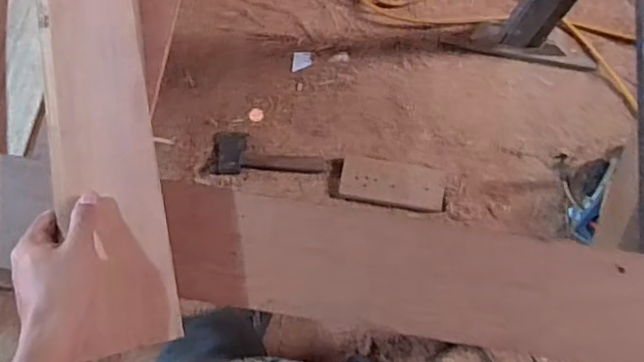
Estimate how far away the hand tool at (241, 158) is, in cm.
150.7
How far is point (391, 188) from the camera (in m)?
1.468
